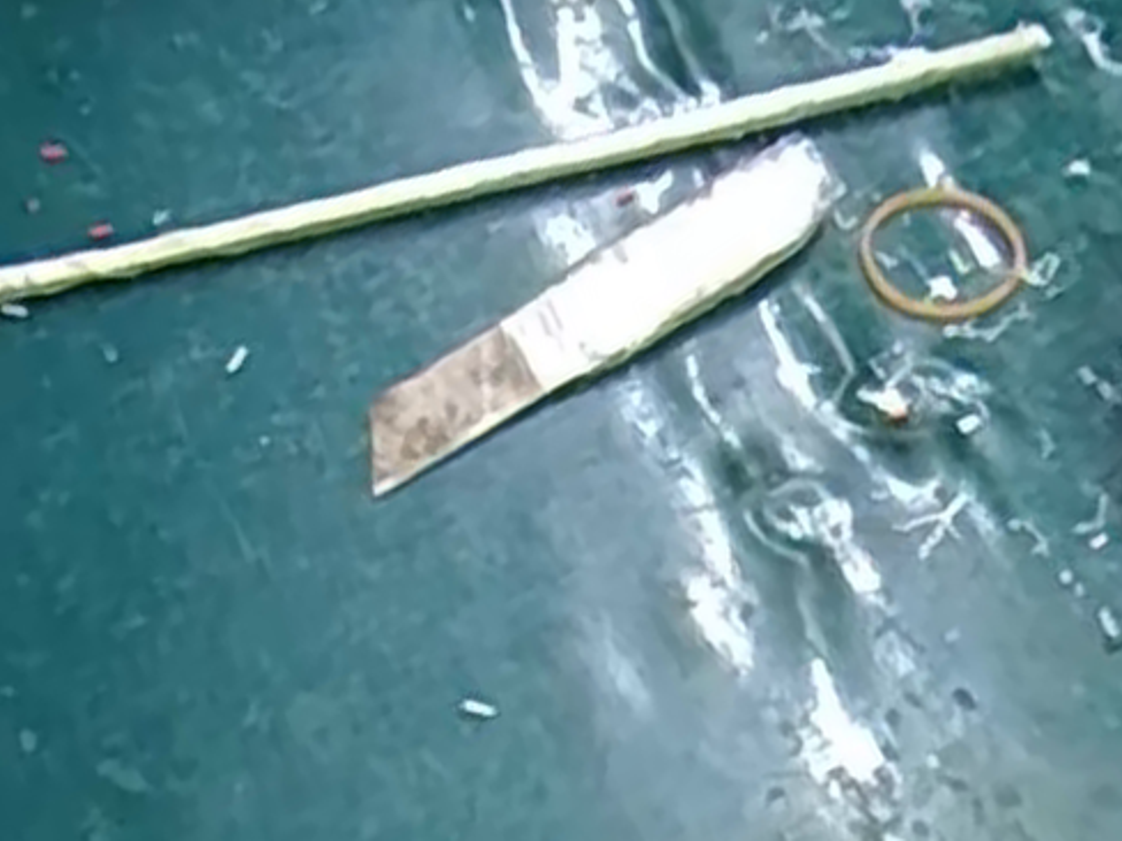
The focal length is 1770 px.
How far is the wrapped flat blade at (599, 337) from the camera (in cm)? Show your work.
Endpoints: (372, 454), (829, 173)
True size ~ 10.0 cm
Size in pixels = sqrt((829 - 372)**2 + (454 - 173)**2) = 536 px
Distance = focal length * true size / size in pixels = 1770 * 10.0 / 536 = 33.0 cm
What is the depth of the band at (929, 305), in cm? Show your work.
Endpoints: (857, 254), (1027, 254)
True size ~ 3.2 cm
Size in pixels = 1027 - 857 = 170 px
Distance = focal length * true size / size in pixels = 1770 * 3.2 / 170 = 33.3 cm
